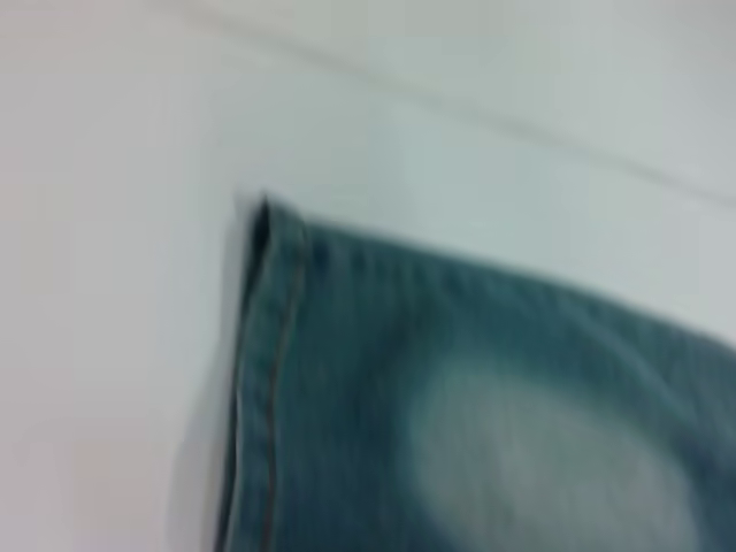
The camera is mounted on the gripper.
Say whether the spot at (276,335) is located less than 40 centimeters from the camera that shot this.
(1) No (2) Yes
=> 2
At what distance from the camera does the spot at (147,278) appear?
(1) 101.5 centimeters (2) 50.8 centimeters (3) 25.4 centimeters
=> 3
Quick one: depth of the spot at (61,90)?
(1) 26.8 centimeters (2) 103.3 centimeters (3) 52.6 centimeters (4) 13.6 centimeters
=> 1
